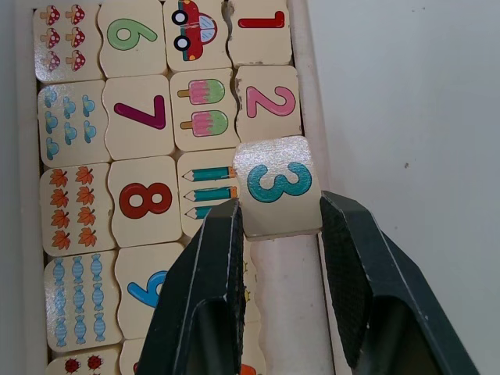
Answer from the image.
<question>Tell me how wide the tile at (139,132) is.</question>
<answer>1.0 in.</answer>
